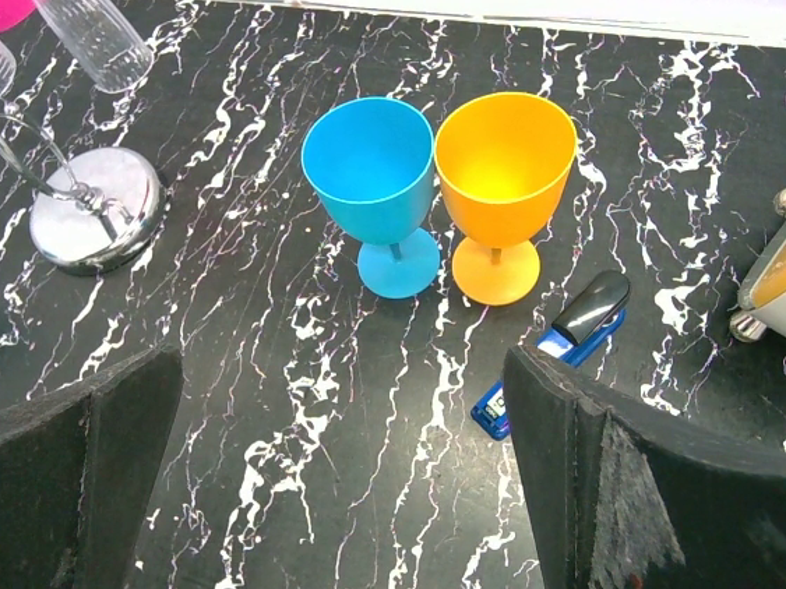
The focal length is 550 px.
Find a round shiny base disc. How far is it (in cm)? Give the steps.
Pixel: (70, 235)
Opposite edges: (50, 261), (147, 164)
Apparent size = sqrt((147 - 50)**2 + (261 - 164)**2) = 137 px
Actual size ~ 13.6 cm
Distance = focal length * actual size / apparent size = 550 * 13.6 / 137 = 54.6 cm
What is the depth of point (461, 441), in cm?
42.5
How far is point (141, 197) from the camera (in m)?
0.550
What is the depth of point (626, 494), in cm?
8.3
